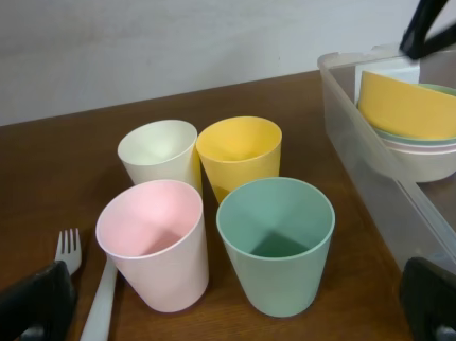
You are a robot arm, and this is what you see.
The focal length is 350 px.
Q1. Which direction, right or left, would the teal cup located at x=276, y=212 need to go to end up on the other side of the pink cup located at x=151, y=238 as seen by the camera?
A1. Left

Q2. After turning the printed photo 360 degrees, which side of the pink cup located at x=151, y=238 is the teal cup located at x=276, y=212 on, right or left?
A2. Right

